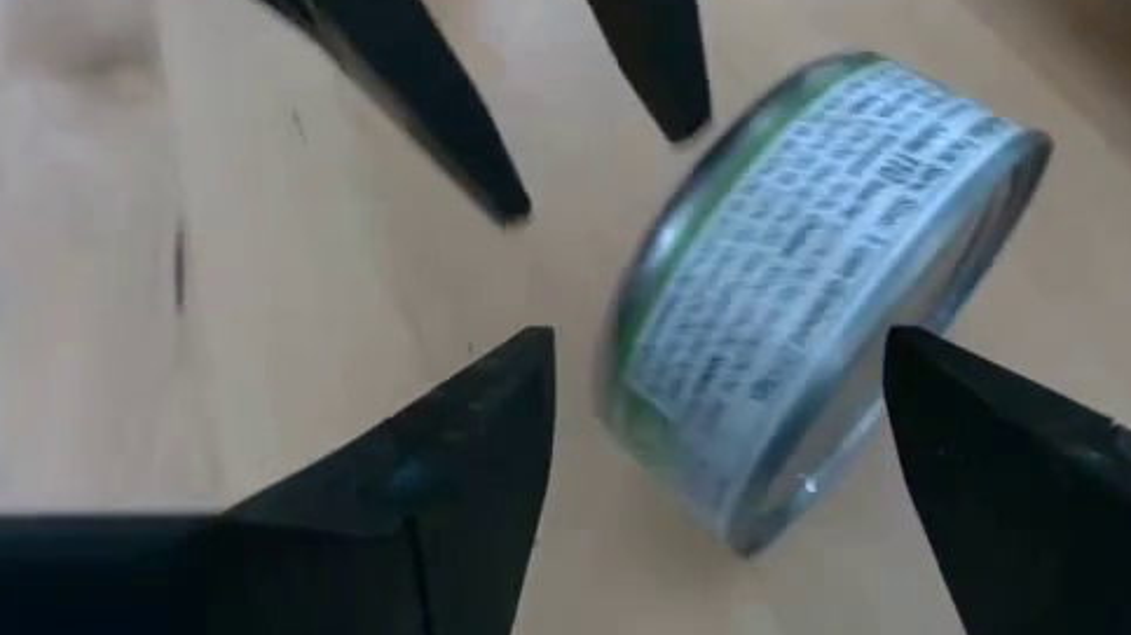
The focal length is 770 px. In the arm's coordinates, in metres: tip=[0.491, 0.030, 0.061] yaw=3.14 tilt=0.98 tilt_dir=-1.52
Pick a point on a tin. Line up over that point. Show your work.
Tin: pixel (717, 366)
Spot straight below the gripper: (733, 386)
Gap right in the picture ≈ -0.002 m
Gap up in the picture ≈ 0.004 m
Picture right, in the arm's axes = (cos(yaw), sin(yaw)) = (cos(3.14), sin(3.14)) = (-1.000, 0.002)
Picture up, in the arm's axes = (-sin(yaw), cos(yaw)) = (-0.002, -1.000)
Move = gap right × picture right + gap up × picture up = -0.002 × (-1.000, 0.002) + 0.004 × (-0.002, -1.000) = (0.002, -0.004) m
New position = tip + move = (0.491, 0.030) + (0.002, -0.004) = (0.493, 0.026) m
Distance to move = √(0.002² + (-0.004)²) = 0.004 m
Lined up already (within 0.02 m)? 0.004 < 0.02, so yes
